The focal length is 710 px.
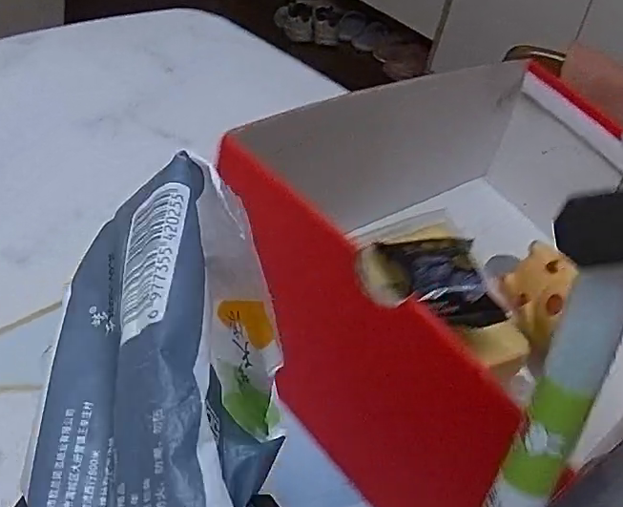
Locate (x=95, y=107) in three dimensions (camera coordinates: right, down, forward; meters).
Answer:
(-0.154, -0.110, 0.503)

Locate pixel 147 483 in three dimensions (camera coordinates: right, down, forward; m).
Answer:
(-0.024, 0.035, 0.102)

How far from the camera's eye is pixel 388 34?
7.788 feet

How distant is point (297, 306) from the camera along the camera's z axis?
316 mm

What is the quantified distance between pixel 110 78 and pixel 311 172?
23.3 cm

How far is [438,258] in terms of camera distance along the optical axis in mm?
361

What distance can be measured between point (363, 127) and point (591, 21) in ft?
5.599

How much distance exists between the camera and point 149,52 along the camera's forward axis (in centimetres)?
58.0

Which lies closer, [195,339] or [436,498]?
[195,339]

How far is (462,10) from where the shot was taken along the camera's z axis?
81.52 inches

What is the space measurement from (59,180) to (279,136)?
0.548 ft

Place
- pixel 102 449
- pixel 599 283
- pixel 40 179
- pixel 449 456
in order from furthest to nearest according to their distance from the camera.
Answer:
pixel 40 179 → pixel 449 456 → pixel 599 283 → pixel 102 449

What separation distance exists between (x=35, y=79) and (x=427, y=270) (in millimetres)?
341

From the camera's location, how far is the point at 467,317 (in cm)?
34.9

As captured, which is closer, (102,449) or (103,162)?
(102,449)

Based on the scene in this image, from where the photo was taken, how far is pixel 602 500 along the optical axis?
0.358 m

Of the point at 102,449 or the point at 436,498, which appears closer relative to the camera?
the point at 102,449

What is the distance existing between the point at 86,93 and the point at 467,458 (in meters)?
0.393

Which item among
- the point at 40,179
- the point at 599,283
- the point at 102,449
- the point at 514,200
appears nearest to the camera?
the point at 102,449

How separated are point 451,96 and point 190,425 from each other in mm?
374

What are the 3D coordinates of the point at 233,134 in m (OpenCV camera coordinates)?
(-0.034, -0.054, 0.322)

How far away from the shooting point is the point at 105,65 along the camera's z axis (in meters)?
0.549

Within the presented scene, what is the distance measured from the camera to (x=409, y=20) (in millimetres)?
2224
